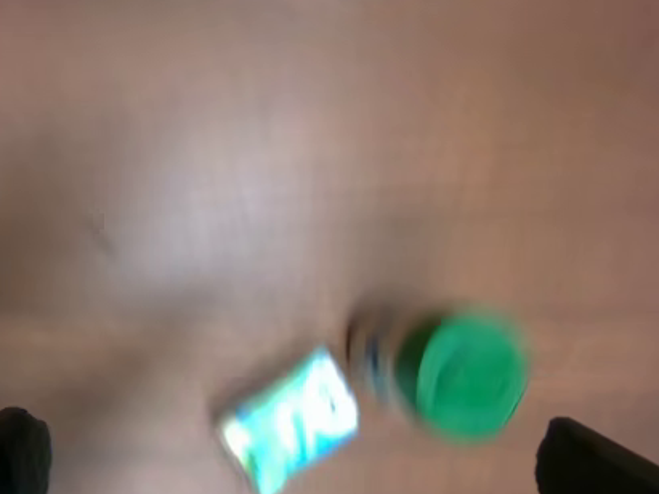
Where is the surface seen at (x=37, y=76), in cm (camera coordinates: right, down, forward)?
(-15.6, -9.2, 26.8)

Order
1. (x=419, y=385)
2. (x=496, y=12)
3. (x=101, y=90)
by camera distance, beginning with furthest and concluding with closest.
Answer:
(x=496, y=12) → (x=101, y=90) → (x=419, y=385)

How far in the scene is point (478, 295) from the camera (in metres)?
0.37

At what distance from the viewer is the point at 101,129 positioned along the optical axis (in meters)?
0.28

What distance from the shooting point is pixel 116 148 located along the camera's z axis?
0.28 metres

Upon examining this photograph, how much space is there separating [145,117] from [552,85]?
29.5cm

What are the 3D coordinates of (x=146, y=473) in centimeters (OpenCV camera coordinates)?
(-10.4, 12.9, 28.6)

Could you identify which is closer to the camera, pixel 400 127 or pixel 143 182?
pixel 143 182

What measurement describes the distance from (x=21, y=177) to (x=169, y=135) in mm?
82

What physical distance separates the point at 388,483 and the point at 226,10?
316mm

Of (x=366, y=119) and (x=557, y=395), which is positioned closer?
(x=366, y=119)

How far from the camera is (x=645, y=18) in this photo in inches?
17.24

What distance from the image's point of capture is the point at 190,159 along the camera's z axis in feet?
0.98

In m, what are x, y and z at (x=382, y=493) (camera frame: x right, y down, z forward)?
(0.034, 0.162, 0.343)

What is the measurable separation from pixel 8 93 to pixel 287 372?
8.70 inches

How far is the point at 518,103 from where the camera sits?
389mm

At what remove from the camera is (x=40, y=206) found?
26.7cm

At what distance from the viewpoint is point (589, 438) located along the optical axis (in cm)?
8.5

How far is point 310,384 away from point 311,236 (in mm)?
90

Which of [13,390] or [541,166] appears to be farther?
[541,166]

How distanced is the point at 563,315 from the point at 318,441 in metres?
0.22

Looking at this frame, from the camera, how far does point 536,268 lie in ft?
1.29

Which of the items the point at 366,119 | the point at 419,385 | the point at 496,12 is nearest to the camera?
the point at 419,385
